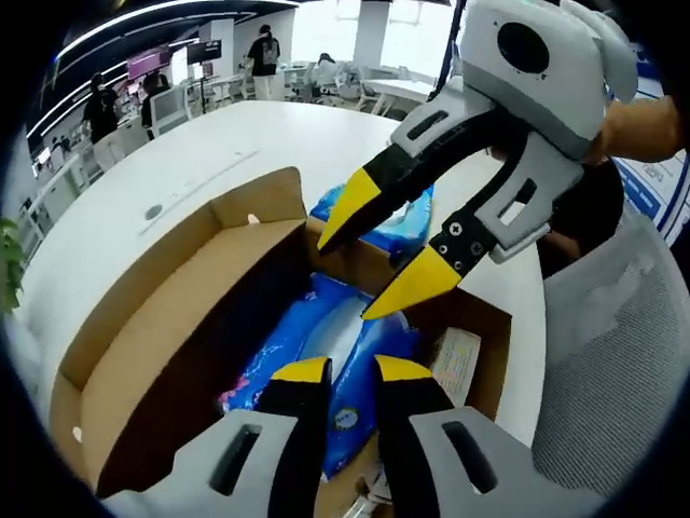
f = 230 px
Q1. How much farther than the point at 419,264 is the point at 524,255 from the camera?
A1. 20 cm.

Q2. Estimate depth: the point at 207,416.
A2. 10 cm.

Q3. which one is more distant the point at 279,343 or the point at 287,204
A3. The point at 287,204.

Q4. In the actual world, the point at 207,416 is how far from the point at 341,91?
A4. 521 cm.

Q5. Which is further off, the point at 400,244 or the point at 341,91?
A5. The point at 341,91.

Q6. What is the Euclidean distance between the point at 524,255 and the point at 287,204?
A6. 35 cm.

